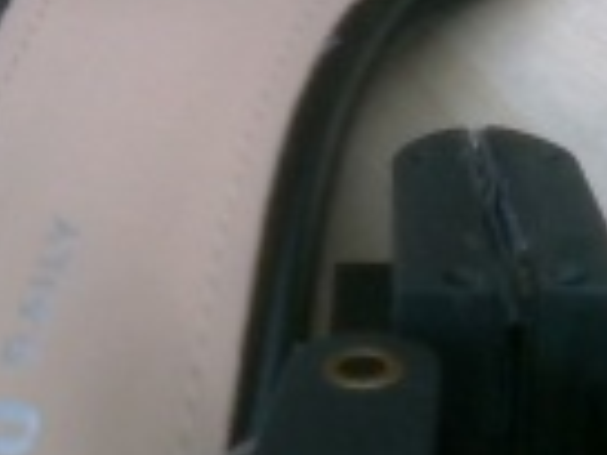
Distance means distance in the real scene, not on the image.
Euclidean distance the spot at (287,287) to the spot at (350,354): 0.8 inches.
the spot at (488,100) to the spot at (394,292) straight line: 2.4 inches.
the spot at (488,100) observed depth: 5.2 inches.
